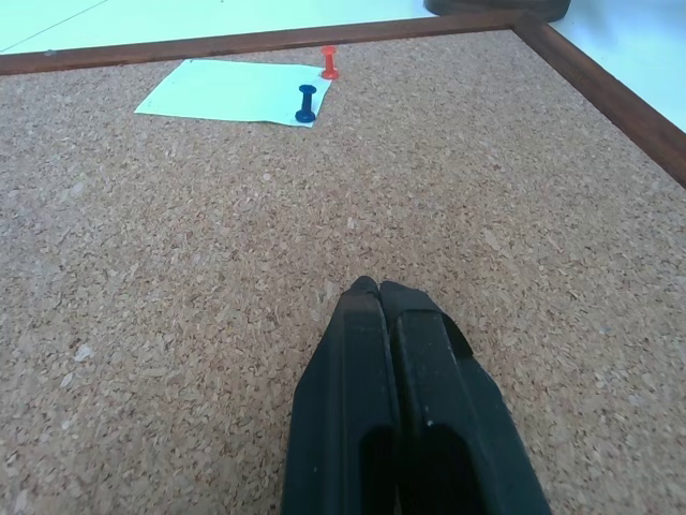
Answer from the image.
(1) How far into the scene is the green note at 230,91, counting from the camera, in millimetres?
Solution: 183 mm
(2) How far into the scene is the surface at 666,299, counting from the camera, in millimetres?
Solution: 106 mm
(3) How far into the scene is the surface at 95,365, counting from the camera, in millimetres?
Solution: 99 mm
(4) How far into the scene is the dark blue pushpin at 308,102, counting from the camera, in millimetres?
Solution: 164 mm
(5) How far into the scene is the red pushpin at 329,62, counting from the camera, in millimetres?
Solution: 188 mm
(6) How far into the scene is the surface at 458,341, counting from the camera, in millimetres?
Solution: 76 mm
